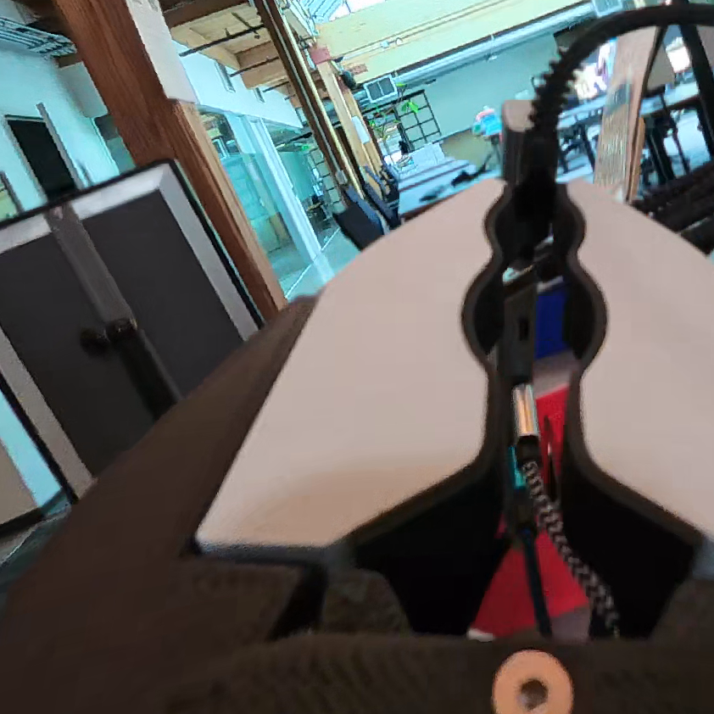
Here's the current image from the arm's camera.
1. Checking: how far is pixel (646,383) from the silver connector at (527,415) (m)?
0.130 m
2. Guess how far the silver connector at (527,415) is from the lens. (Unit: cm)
20.7 cm
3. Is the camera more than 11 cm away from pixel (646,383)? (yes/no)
no
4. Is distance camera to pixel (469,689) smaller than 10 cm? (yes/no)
yes
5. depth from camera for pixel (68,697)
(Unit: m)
0.067 m
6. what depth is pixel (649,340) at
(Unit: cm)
8.3 cm
